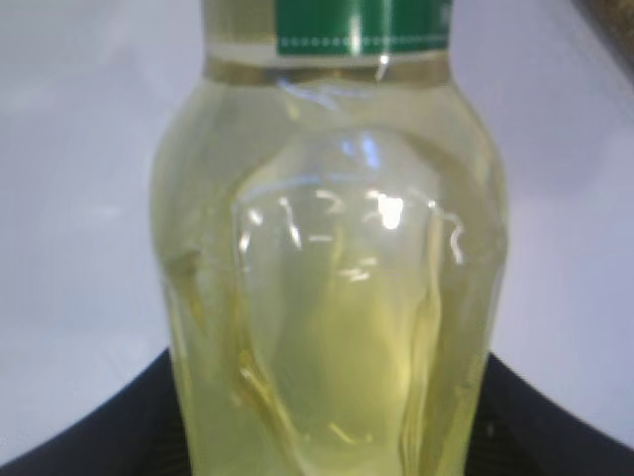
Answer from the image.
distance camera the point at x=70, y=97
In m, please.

Around 0.160 m.

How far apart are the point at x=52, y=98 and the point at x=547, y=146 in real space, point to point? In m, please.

Around 0.168 m.

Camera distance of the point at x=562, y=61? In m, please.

Around 0.167 m.

